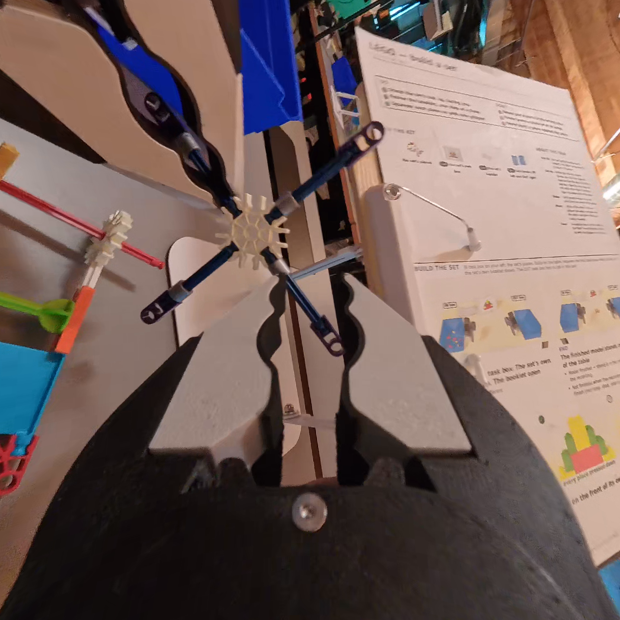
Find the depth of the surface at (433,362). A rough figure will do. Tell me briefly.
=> Maybe 8 cm.
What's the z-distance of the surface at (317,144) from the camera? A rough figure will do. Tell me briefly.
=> Around 217 cm.
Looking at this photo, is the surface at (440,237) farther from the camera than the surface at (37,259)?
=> Yes
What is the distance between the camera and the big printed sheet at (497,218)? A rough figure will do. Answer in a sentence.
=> The camera is 26 cm from the big printed sheet at (497,218).
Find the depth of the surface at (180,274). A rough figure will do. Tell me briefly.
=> Close to 25 cm.
